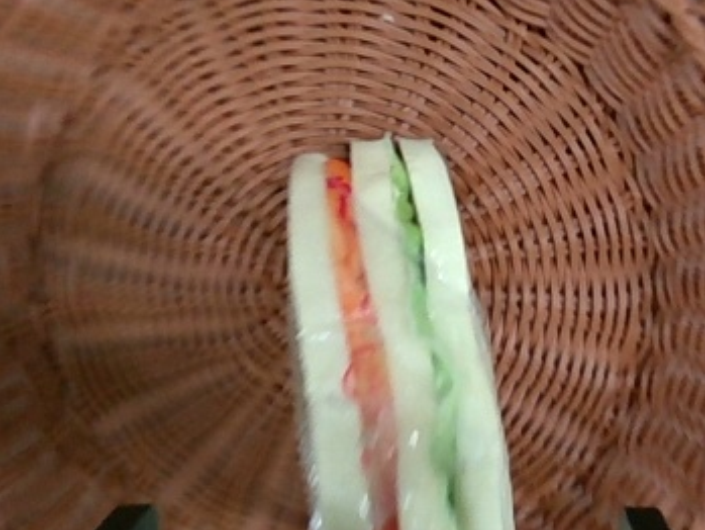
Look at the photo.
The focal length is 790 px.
From this vantage point, how far off is the spot at (291, 53)? Use a full sentence.
Answer: The spot at (291, 53) is at a depth of 0.264 metres.
Find the depth of the spot at (184, 90). Use a full sentence.
Answer: Measured from the camera, the spot at (184, 90) is 0.273 metres away.
how far between the spot at (534, 148) and the spot at (295, 193)
Use a full sentence.
Answer: Measured point to point, the spot at (534, 148) and the spot at (295, 193) are 0.081 metres apart.
In this photo, does the spot at (372, 17) lie less than 0.36 metres from the point the shot was taken from?
Answer: yes
distance from camera to the spot at (295, 193)? Use a full sentence.
Answer: The estimated depth of the spot at (295, 193) from the camera is 0.239 metres.
